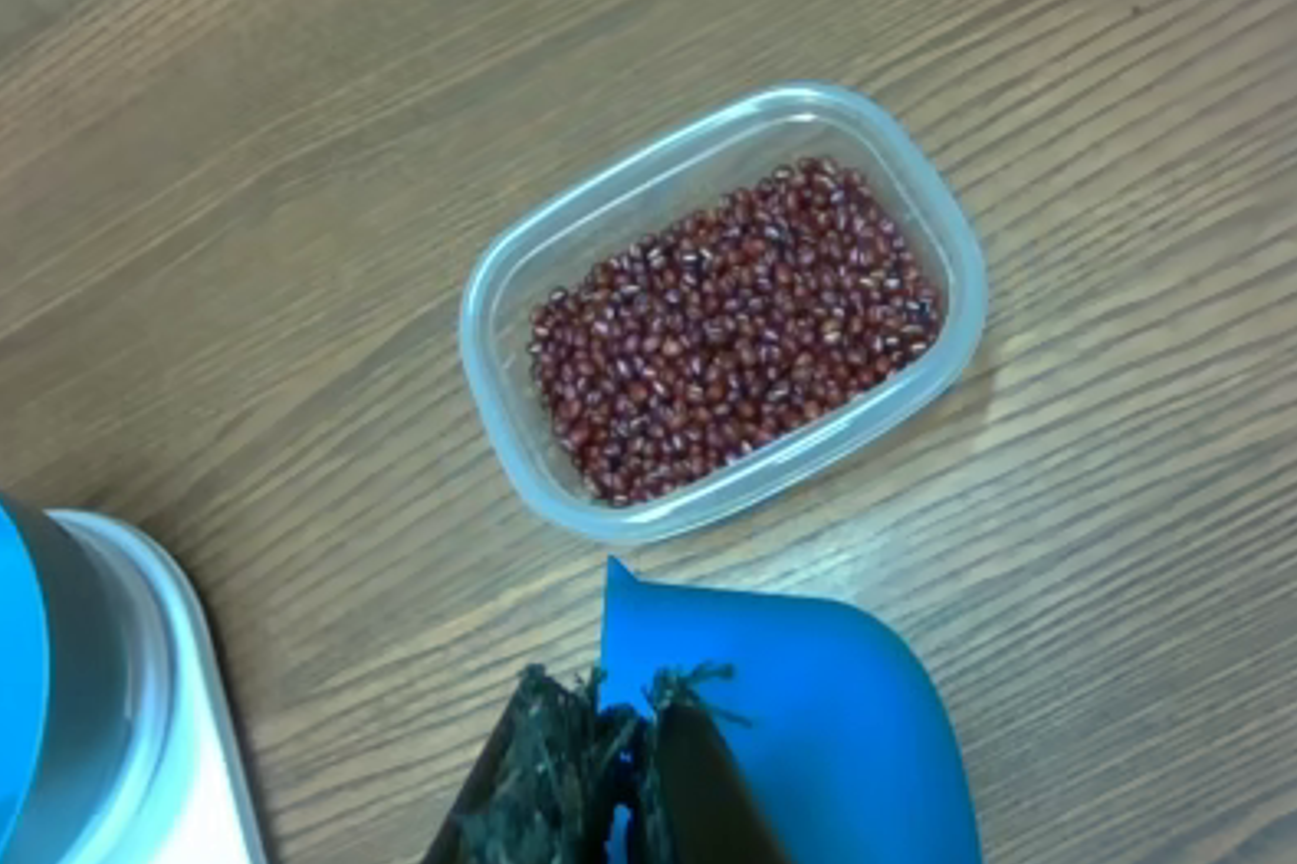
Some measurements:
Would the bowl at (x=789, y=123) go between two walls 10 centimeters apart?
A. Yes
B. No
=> B.
